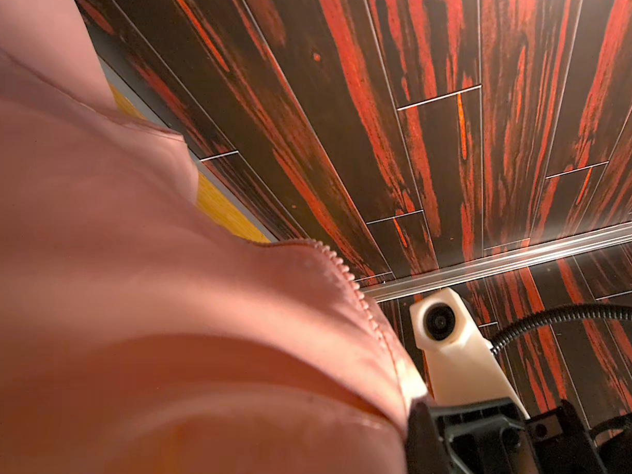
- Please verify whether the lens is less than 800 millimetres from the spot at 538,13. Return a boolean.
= True
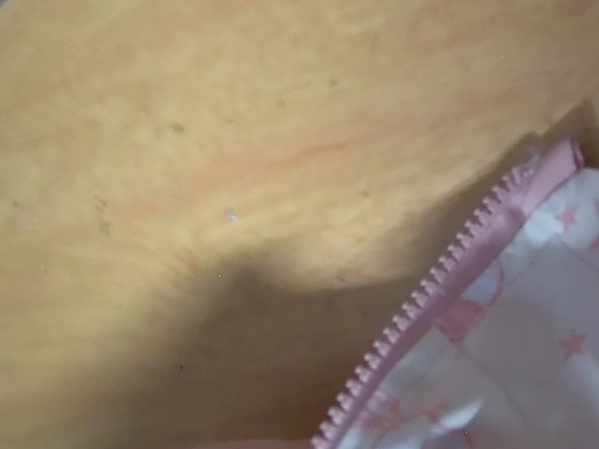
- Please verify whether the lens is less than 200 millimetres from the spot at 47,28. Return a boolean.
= False
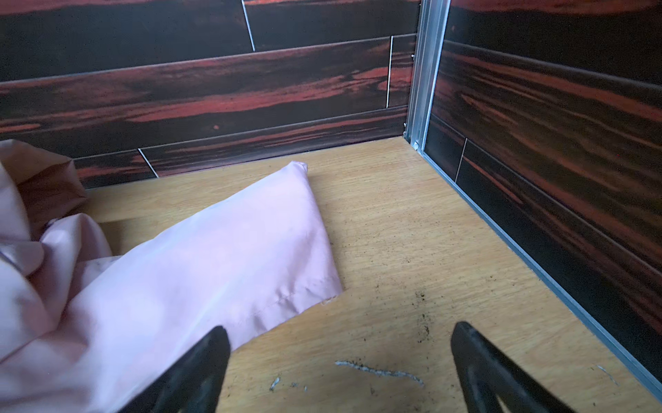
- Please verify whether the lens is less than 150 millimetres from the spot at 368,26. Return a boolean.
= False
